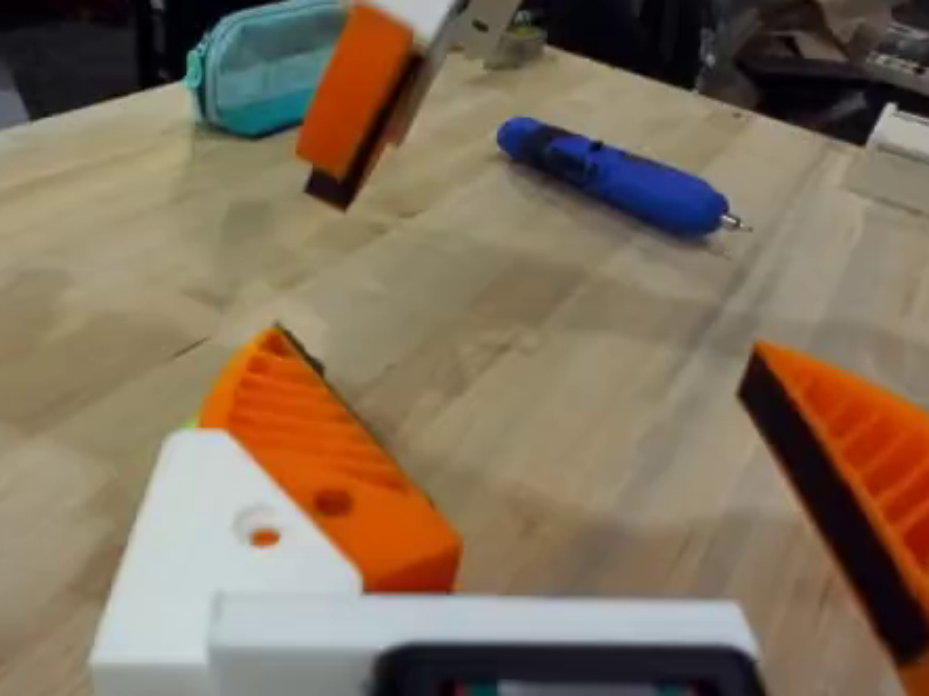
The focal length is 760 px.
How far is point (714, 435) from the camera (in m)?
0.433
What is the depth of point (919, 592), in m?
0.109
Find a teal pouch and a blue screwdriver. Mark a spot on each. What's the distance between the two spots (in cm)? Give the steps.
Teal pouch: at (267, 61), depth ~ 65.9 cm
Blue screwdriver: at (617, 168), depth ~ 61.8 cm
Gap across the image ~ 30.7 cm
Depth gap = 65.9 - 61.8 = 4.1 cm
Straight-line distance = sqrt(gap across the image**2 + depth gap**2) = sqrt(30.7**2 + 4.1**2) = 31.0 cm
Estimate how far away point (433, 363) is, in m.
0.454
